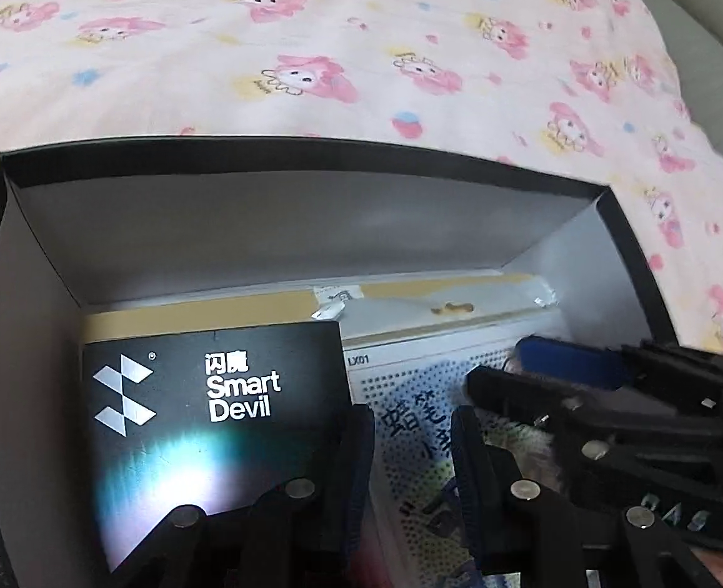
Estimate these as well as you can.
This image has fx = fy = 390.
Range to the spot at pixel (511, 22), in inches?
Approx. 17.1 inches
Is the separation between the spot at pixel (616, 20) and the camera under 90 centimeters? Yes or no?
Yes
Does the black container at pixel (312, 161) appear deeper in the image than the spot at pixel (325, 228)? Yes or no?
No
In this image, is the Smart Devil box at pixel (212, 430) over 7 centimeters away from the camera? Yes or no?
Yes
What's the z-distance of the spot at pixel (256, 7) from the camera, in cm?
Approx. 30.7 centimeters
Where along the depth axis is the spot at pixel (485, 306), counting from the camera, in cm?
Approx. 21.0 centimeters
